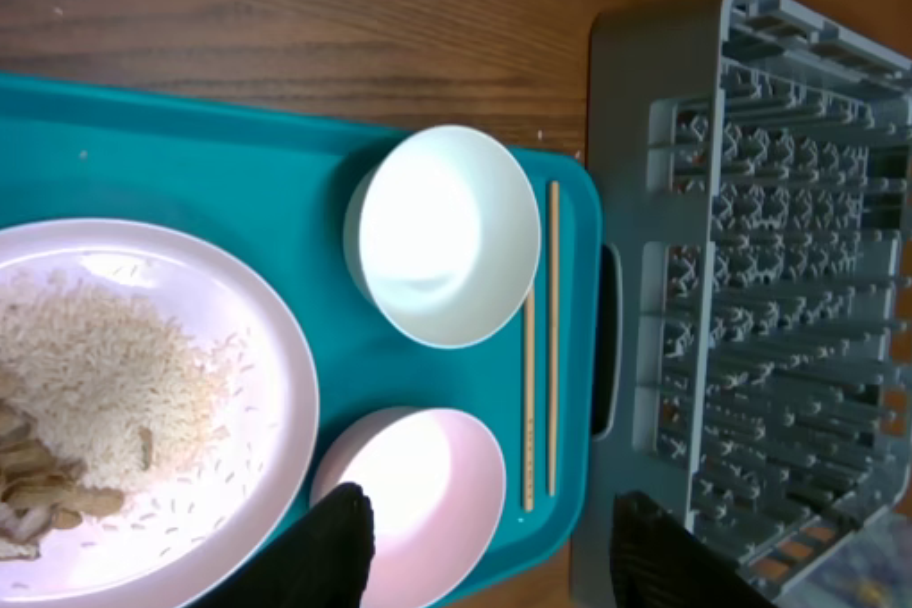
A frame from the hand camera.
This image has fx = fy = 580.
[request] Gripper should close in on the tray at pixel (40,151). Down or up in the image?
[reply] Up.
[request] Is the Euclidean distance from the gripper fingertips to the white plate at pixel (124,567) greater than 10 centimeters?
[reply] Yes.
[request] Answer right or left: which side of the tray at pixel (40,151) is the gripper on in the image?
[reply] Right.
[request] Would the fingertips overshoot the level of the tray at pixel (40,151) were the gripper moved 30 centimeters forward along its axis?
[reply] Yes.
